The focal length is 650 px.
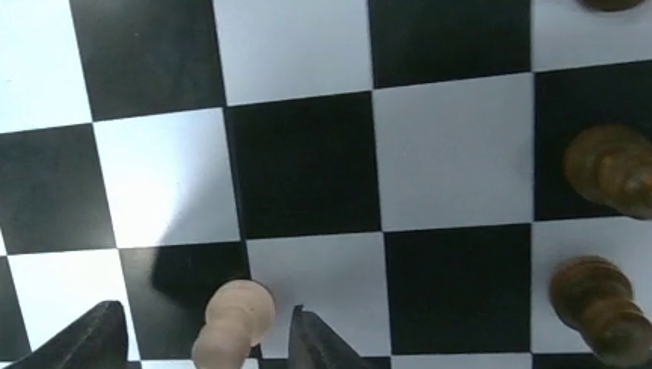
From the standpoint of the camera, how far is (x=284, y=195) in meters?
0.149

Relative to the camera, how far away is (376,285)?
0.153 meters

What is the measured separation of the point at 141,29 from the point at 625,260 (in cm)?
11.6

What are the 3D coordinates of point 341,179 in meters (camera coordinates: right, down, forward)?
(0.003, -0.001, 0.147)

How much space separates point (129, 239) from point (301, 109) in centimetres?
5.3

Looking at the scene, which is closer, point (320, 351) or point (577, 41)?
point (320, 351)

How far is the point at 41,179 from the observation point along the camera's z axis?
15.3 cm

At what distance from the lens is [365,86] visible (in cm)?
14.2

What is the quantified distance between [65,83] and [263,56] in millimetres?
47

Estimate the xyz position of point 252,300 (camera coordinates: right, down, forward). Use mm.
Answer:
(-17, 27, 149)

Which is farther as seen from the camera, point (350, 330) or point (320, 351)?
point (350, 330)

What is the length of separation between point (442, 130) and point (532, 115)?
0.018 metres

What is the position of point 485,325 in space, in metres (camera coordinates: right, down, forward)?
(0.036, 0.033, 0.153)

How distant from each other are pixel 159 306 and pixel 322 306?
1.63 inches

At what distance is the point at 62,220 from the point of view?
0.509 ft

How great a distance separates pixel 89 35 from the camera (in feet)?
0.470

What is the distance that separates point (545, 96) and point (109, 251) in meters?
0.105

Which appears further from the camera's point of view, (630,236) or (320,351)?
(630,236)

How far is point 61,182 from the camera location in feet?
0.500

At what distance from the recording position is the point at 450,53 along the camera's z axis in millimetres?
139

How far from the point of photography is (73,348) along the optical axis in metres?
0.106
